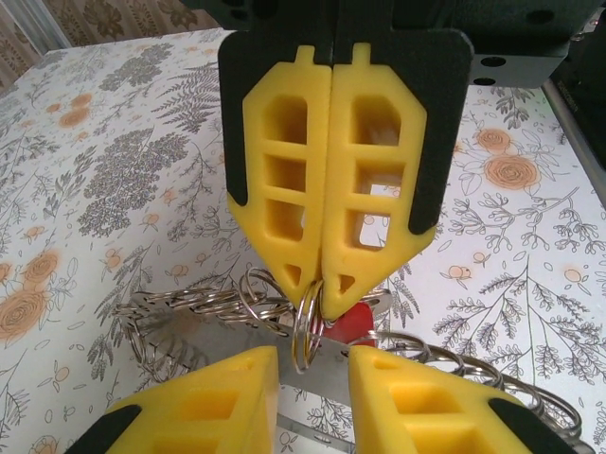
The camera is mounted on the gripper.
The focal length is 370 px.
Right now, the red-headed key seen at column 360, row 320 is 3 cm from the gripper tips.
